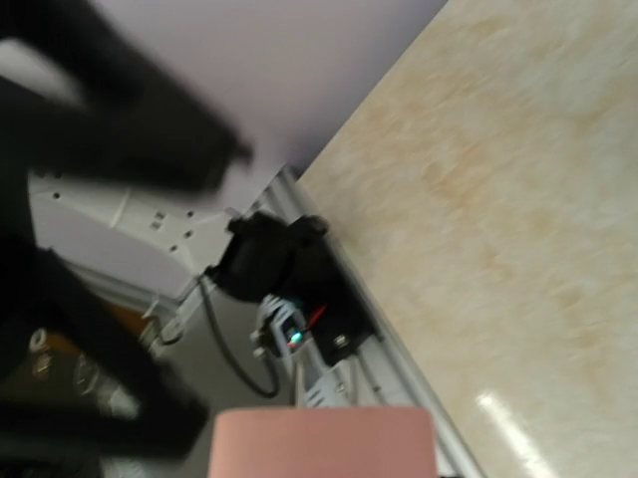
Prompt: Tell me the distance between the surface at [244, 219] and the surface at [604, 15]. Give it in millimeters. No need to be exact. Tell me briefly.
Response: About 398 mm, straight-line.

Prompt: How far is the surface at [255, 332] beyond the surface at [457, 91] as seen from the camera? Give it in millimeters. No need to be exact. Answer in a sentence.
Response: The surface at [255, 332] is farther by 84 mm.

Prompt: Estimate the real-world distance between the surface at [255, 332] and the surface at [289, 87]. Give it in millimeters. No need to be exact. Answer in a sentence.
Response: It comes to 319 mm.

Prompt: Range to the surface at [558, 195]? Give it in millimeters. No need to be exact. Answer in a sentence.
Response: The depth is 404 mm.

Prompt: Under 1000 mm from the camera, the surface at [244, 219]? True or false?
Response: True.

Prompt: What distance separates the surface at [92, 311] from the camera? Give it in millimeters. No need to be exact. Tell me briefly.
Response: Close to 129 mm.

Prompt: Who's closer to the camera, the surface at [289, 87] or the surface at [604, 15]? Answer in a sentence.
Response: The nearer one is the surface at [604, 15].

